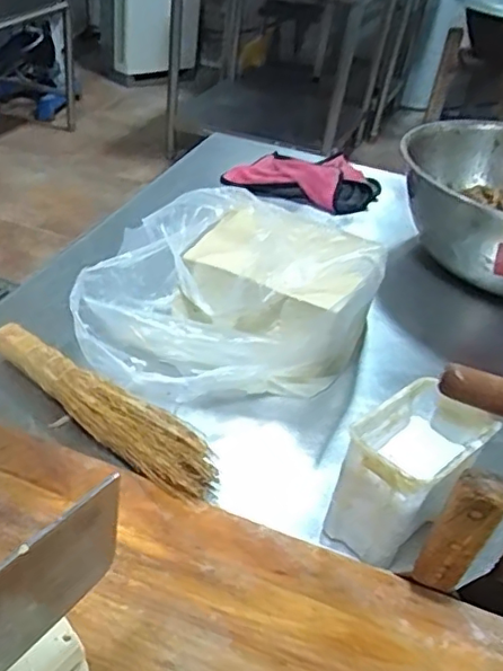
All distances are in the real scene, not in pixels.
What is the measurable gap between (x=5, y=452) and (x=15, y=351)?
0.415 ft

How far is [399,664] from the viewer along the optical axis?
0.387m

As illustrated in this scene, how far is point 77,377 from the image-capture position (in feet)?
1.774

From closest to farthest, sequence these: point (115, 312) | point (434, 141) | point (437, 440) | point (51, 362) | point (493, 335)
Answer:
point (437, 440) → point (51, 362) → point (115, 312) → point (493, 335) → point (434, 141)

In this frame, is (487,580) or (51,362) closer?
(487,580)

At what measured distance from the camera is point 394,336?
2.451 feet

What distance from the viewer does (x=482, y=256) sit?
778 millimetres

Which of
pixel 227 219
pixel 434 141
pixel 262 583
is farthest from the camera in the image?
pixel 434 141

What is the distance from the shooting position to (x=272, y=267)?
633 mm

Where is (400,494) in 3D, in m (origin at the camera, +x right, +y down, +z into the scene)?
(0.095, 0.103, 0.413)

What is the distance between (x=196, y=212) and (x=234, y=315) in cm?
10.5

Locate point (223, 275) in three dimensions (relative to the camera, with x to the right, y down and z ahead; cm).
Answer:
(-2.8, -5.7, 63.6)

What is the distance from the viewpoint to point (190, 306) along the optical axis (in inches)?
26.43

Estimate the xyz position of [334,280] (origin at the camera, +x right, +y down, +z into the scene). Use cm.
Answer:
(7.8, -5.1, 64.0)

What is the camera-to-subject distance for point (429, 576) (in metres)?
0.404

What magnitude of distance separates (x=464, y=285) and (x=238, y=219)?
1.054ft

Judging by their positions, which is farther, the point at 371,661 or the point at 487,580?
the point at 487,580

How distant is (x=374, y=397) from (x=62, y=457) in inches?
12.57

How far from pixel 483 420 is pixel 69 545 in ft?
1.000

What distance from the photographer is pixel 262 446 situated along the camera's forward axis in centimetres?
58.9

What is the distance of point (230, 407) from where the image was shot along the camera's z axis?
59.8 cm

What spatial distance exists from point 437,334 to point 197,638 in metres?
0.658

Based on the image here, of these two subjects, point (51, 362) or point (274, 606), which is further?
point (51, 362)
